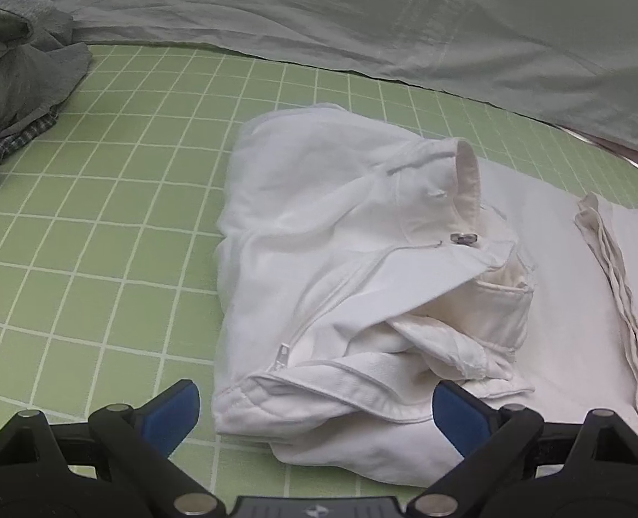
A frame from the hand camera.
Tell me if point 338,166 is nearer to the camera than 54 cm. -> Yes.
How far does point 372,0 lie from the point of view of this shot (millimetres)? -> 428 mm.
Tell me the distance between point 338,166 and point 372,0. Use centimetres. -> 32.2 cm.
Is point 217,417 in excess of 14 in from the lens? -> No.
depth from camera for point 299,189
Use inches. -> 9.5 in.
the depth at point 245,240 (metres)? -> 0.199 m.
